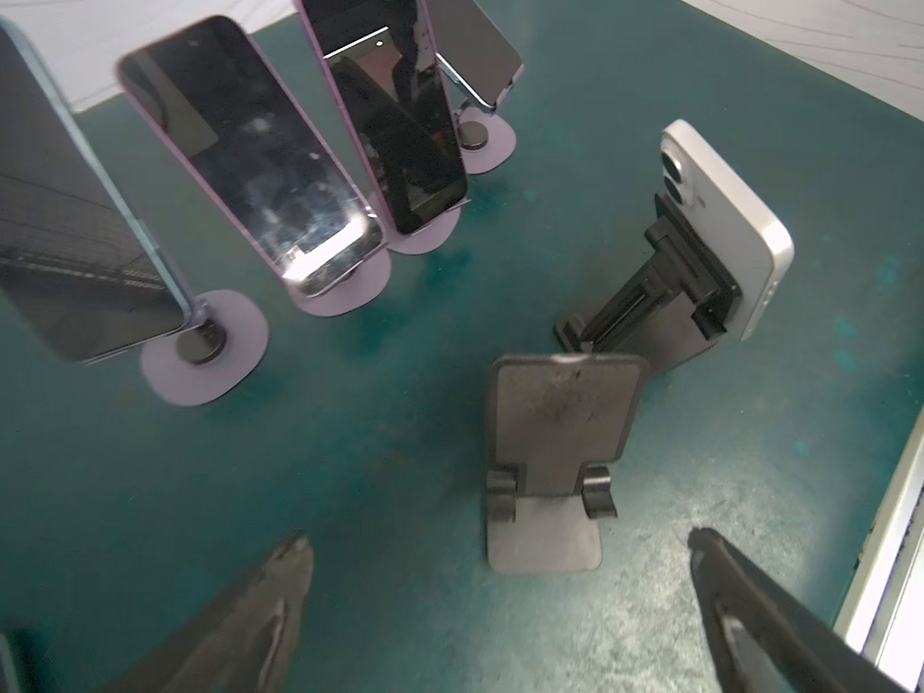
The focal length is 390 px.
Input: With depth held fixed, what translation aligns the gripper with the black folding phone stand at (670, 297)?
A. 9.8 cm to the left, 0.7 cm up B. 9.8 cm to the right, 0.7 cm up
Output: B.
Input: Along the line the hand is pointing, how far ahead of the fingertips does the black folding phone stand at (670, 297) lie?
A. 14.0 cm B. 24.2 cm
Output: A.
Input: Must the end effector translate rightward to align with the round grey stand at (365, 282)?
A. No B. Yes
Output: A.
